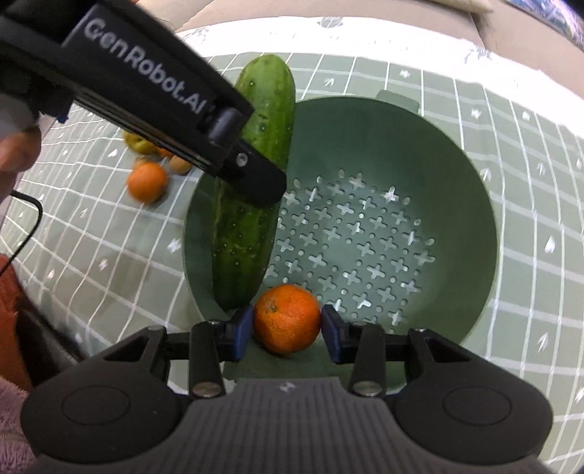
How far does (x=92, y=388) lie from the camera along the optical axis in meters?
0.047

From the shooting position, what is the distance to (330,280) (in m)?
0.214

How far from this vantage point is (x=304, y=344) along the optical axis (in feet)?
0.435

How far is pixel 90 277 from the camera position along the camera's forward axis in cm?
26.5

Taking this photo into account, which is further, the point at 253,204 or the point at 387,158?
the point at 387,158

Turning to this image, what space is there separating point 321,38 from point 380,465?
0.479m

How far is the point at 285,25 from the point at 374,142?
0.369 m

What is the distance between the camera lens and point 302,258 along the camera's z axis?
0.223 m

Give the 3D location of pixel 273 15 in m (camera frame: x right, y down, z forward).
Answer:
(-0.032, -0.462, 0.402)

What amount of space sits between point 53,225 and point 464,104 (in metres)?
0.607

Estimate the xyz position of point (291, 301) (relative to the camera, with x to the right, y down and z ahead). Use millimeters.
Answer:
(1, 28, 137)

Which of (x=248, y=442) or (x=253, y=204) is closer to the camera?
(x=248, y=442)

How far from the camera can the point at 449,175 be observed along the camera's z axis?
0.546 ft

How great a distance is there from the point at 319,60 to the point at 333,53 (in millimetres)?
29

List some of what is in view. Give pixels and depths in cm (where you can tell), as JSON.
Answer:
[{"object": "cucumber", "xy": [251, 204]}, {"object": "colander", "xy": [473, 204], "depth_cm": 14.8}]

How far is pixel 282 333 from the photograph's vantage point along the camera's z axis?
0.130 metres

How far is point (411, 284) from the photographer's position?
0.197 meters

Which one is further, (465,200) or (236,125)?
(465,200)
